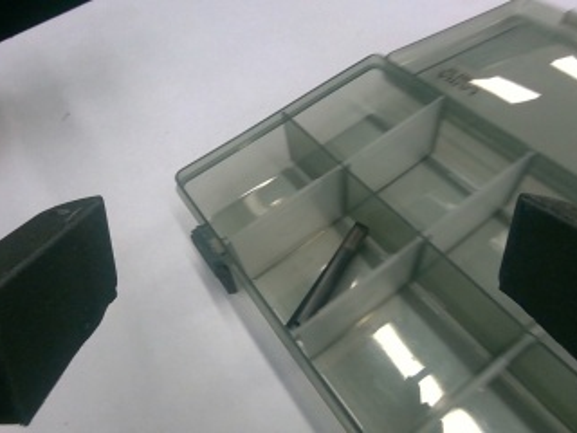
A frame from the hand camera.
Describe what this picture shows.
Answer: An open, see-through plastic case with dividers sits on a white surface between two dark gripper fingers, with a thin dark piece lying in one of its sections.
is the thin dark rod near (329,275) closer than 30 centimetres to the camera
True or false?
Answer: true
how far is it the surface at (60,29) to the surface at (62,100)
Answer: Estimated: 10.8 centimetres.
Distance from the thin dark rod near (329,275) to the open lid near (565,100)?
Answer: approx 17.7 centimetres
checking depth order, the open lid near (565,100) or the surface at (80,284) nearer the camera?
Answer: The surface at (80,284) is nearer the lens.
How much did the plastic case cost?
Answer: The photo doesn't show its price, so I can't tell.
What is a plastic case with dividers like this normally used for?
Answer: Storing and sorting small items.
